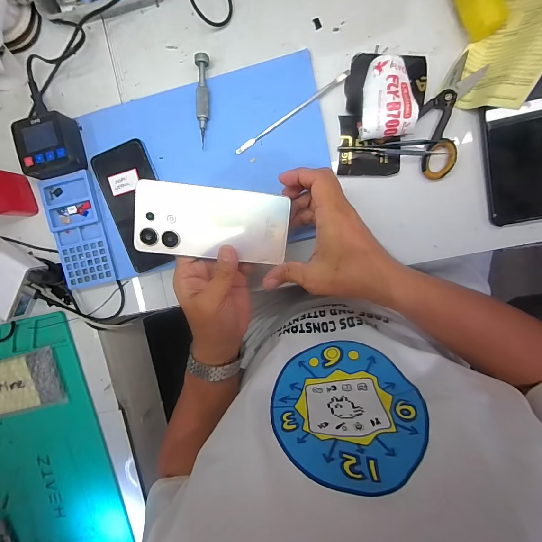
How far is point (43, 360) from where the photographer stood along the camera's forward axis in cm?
44.3

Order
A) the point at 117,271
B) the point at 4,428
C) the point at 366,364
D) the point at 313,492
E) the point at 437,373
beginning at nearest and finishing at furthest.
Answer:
the point at 313,492, the point at 437,373, the point at 366,364, the point at 117,271, the point at 4,428

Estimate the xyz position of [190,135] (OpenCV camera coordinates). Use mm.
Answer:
(-103, -173, 392)

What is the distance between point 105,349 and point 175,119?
338 mm

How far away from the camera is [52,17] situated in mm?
382

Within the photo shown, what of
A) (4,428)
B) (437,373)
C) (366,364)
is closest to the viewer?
(437,373)

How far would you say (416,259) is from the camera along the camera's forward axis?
0.391 meters

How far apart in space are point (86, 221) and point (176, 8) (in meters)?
0.296

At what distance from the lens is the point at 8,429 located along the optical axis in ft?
1.570

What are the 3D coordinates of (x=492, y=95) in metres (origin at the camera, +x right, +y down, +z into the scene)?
(0.239, -0.189, 0.330)

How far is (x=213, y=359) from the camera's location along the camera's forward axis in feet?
1.153

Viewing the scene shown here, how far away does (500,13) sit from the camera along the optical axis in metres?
0.324

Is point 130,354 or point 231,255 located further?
point 130,354

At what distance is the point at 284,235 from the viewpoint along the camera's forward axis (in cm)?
33.2

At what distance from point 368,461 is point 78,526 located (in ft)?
1.698

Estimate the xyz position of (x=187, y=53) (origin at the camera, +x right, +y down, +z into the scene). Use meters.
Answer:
(-0.107, -0.279, 0.393)

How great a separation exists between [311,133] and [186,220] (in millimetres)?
189

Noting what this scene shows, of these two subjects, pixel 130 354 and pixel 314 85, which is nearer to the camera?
pixel 314 85

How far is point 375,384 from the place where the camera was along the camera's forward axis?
0.329 meters

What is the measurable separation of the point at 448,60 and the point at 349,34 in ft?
0.396

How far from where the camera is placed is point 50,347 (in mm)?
446

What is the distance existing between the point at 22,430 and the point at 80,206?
0.369 m

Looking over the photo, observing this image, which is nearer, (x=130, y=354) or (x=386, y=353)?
(x=386, y=353)
